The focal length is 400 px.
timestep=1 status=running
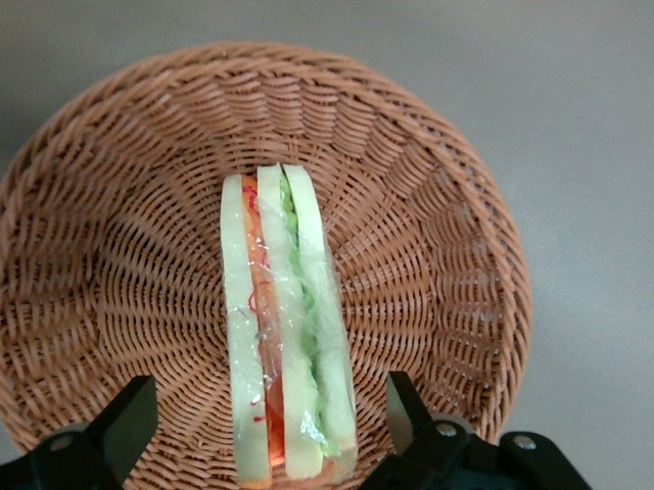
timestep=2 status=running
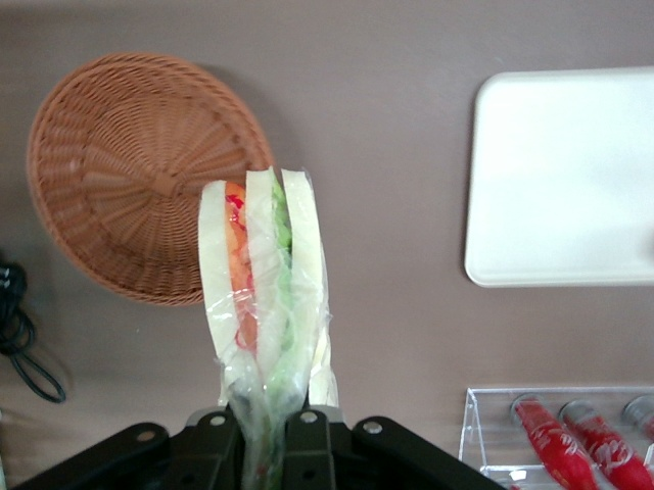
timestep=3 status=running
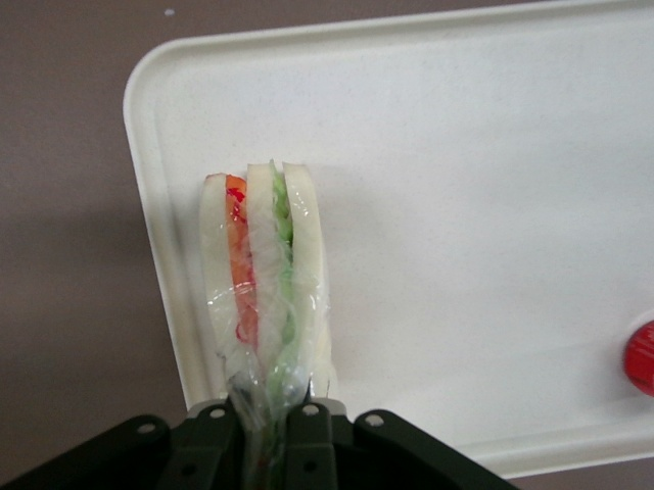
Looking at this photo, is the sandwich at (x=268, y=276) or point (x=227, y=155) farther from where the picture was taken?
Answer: point (x=227, y=155)
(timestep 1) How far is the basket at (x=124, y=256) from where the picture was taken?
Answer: 24.3 cm
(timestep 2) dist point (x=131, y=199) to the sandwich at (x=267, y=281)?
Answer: 43.3 cm
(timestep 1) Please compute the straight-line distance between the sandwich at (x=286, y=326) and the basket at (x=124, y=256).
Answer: 14.3 cm
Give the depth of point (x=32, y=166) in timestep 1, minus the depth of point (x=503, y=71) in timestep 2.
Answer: -27.2 cm
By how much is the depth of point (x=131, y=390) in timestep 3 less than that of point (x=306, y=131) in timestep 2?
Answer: 25.9 cm
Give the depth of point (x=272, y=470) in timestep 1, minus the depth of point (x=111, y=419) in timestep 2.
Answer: -48.7 cm
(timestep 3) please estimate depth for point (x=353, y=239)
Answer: 21.8 cm
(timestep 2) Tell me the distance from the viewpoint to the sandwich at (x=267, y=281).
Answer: 14.7 cm
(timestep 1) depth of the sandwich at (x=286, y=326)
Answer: 15.6 cm
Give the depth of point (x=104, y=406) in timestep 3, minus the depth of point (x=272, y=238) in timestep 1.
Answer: 5.6 cm
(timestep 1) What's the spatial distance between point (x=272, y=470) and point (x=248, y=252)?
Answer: 8.5 cm
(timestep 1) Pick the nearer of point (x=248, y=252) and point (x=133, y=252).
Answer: point (x=248, y=252)
